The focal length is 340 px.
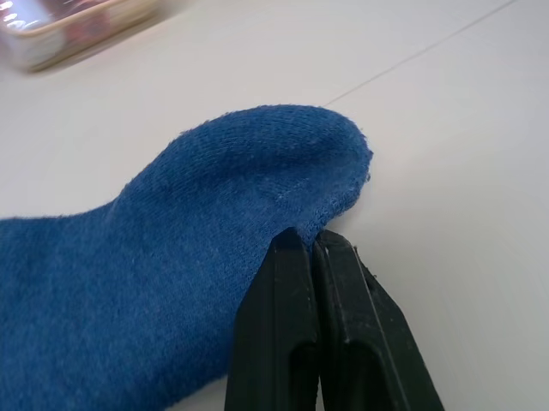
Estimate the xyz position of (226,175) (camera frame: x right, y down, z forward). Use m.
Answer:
(-0.016, -0.008, 0.114)

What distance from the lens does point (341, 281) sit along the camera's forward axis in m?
0.067

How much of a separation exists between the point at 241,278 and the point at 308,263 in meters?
0.032

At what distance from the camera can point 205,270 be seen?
102 mm

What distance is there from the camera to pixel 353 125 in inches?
4.56

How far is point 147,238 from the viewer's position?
11.0 cm

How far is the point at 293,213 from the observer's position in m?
0.107

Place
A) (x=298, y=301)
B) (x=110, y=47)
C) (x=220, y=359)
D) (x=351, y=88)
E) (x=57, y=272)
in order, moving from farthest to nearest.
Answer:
1. (x=110, y=47)
2. (x=351, y=88)
3. (x=57, y=272)
4. (x=220, y=359)
5. (x=298, y=301)

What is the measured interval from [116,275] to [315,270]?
0.064 metres

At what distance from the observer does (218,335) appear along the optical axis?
0.088m

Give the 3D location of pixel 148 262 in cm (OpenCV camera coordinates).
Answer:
(-3.9, 1.9, 10.5)

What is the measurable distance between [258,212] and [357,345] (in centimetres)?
6.1

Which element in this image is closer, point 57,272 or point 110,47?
point 57,272

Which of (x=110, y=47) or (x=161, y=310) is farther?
(x=110, y=47)

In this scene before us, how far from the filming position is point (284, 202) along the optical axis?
11.1 cm

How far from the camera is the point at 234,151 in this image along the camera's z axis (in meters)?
0.110

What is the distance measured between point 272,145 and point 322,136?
0.016 meters

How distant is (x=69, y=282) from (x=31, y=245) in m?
0.024

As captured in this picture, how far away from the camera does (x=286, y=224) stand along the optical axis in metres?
0.105

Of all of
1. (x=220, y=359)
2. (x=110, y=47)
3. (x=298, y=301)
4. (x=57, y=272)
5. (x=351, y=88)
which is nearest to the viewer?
(x=298, y=301)

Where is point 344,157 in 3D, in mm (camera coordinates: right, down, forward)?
(23, -14, 111)
